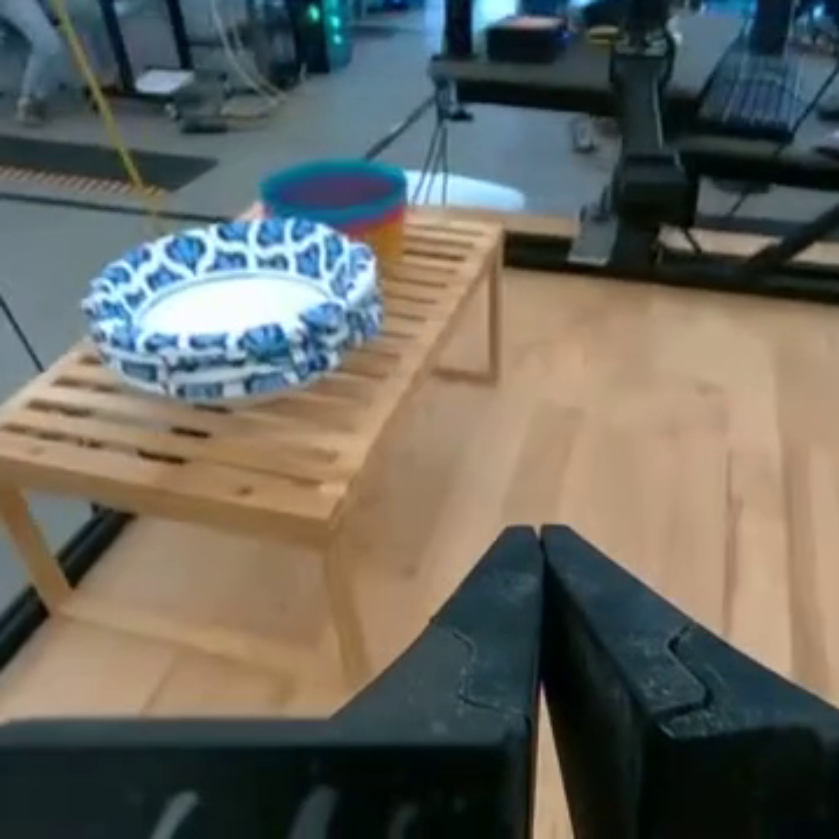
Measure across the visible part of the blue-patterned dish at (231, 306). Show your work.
True size ≈ 17.1 cm
Opposite edges: (91, 339), (377, 282)
Apparent size = √((377 − 91)² + (339 − 282)²) = 292 px
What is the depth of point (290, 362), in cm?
44.0
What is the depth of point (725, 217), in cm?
109.5
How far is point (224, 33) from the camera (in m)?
3.61
